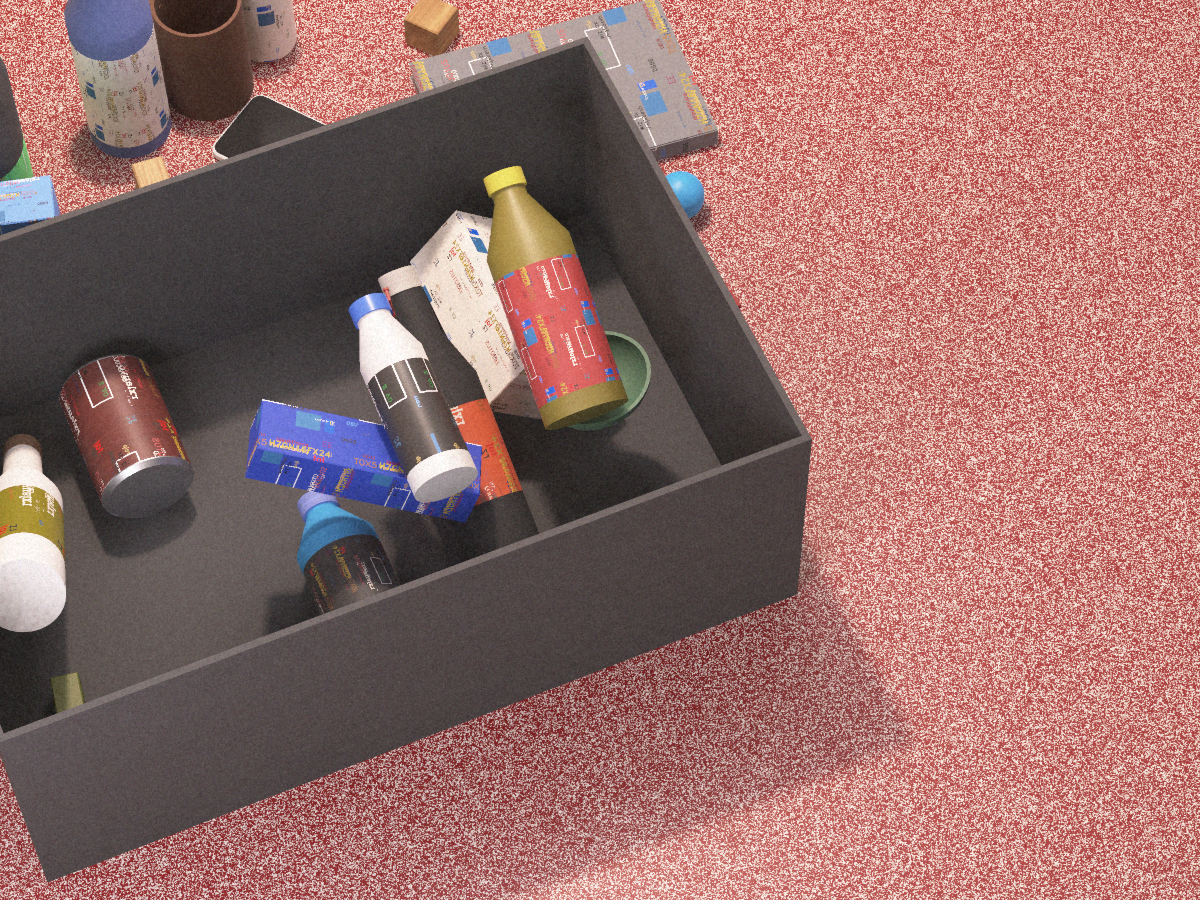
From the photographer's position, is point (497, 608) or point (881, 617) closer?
point (497, 608)

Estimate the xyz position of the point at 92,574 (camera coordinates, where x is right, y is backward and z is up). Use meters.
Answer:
(-0.389, -2.467, -0.095)

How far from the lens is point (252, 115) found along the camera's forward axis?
8.856 feet

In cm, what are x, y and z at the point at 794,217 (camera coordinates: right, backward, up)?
(16.0, -265.0, 19.1)

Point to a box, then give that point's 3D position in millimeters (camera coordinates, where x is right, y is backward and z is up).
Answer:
[342,460], at (-187, -2341, -8)

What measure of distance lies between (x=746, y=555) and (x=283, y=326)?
458 mm

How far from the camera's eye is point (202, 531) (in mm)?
2488

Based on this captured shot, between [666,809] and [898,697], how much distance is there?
0.198 m

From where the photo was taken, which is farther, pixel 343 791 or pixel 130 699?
pixel 343 791

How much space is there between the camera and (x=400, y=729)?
2368mm

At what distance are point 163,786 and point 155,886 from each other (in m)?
0.088

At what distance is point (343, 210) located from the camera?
251.1 cm

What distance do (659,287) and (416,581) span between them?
404 millimetres

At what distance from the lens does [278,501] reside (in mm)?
2502

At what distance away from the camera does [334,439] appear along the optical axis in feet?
7.709

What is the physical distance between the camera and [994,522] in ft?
8.177

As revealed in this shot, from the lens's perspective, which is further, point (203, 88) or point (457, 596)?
point (203, 88)

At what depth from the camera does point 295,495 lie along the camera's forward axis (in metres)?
2.505
